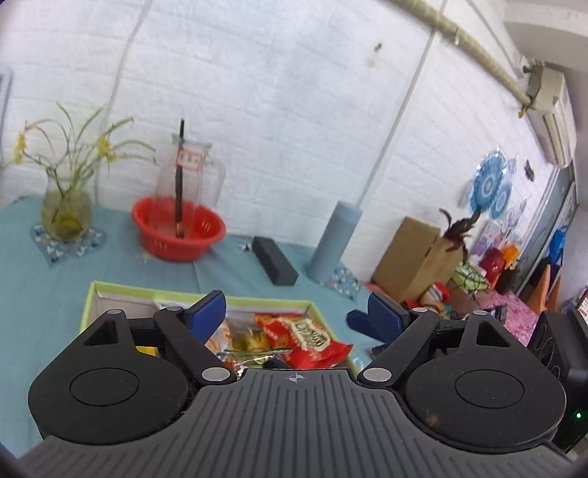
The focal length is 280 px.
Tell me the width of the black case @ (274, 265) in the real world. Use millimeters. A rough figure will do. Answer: 57 millimetres
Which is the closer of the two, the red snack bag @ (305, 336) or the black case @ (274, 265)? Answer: The red snack bag
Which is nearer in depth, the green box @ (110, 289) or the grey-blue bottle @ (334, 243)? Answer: The green box
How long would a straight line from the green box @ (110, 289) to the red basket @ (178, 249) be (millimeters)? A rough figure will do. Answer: 206 millimetres
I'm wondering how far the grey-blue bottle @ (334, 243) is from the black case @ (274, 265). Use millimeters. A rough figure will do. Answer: 140 millimetres
